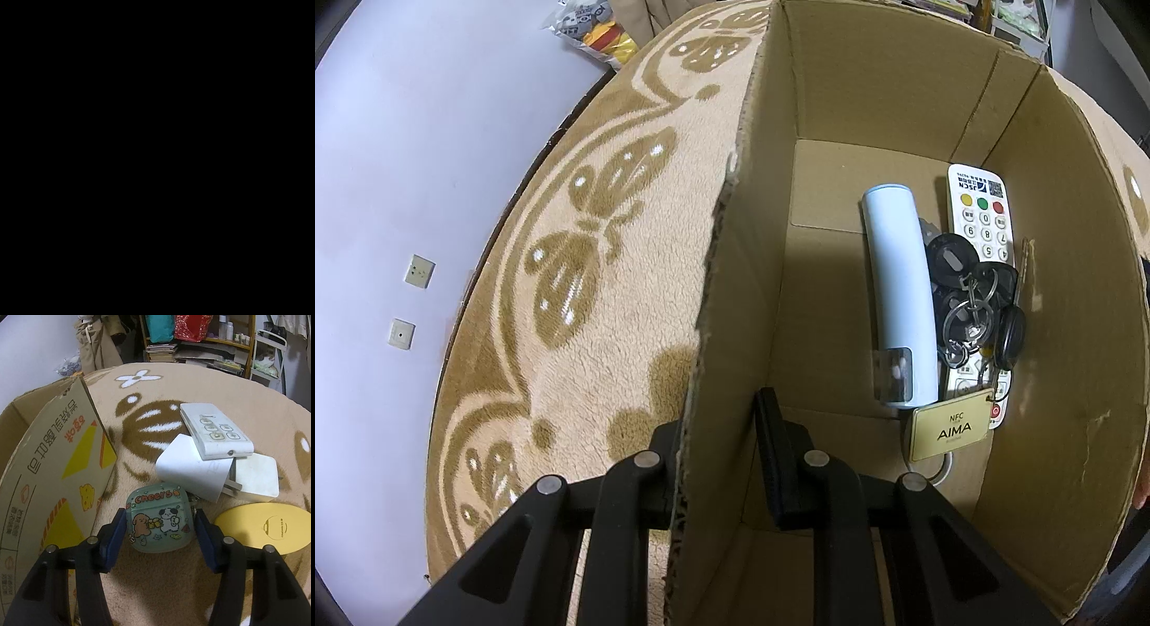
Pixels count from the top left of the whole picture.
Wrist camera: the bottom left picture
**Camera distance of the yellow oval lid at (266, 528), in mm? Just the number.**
101

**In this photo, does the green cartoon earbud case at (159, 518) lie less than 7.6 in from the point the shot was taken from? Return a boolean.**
true

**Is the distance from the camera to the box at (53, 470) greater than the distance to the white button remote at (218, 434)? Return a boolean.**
false

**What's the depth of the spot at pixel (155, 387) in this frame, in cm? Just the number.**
23.7

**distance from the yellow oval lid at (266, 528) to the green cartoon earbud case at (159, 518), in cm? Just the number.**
10.2

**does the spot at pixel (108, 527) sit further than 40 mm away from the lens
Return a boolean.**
true

